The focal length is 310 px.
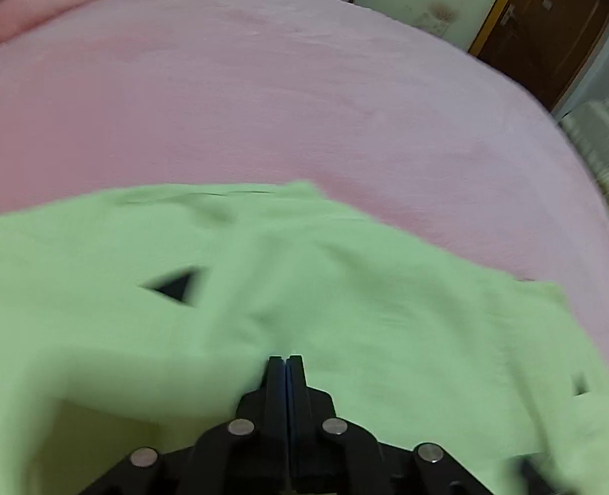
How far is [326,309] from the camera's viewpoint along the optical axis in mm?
147

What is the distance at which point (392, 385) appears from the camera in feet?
0.489

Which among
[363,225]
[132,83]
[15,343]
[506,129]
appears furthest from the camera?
[506,129]

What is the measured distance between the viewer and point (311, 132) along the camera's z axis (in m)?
0.251

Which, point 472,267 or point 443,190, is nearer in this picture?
point 472,267

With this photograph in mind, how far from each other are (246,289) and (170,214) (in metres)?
0.062

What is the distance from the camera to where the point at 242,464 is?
6.6 centimetres

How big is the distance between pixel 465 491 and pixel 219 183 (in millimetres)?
197

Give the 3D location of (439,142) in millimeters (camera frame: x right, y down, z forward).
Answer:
(157, -125, 319)

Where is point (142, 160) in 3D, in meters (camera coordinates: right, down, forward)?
(-0.110, -0.064, 0.188)

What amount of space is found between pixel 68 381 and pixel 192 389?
0.059 meters

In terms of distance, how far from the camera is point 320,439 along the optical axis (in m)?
0.075

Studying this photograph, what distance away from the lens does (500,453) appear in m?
0.138

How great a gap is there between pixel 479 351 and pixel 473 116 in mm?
444

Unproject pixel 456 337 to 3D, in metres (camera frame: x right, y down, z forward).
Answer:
(0.088, 0.048, 0.156)

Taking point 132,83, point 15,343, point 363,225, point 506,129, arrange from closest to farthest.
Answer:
point 15,343 → point 363,225 → point 132,83 → point 506,129

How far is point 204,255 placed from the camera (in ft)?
0.471

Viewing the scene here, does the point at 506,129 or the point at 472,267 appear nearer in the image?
the point at 472,267

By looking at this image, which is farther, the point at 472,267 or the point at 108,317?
the point at 472,267

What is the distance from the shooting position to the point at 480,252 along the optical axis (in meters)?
0.227

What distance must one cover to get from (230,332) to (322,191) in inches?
4.72

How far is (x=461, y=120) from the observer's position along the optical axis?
399 mm

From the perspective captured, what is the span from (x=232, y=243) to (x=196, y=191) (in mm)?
49
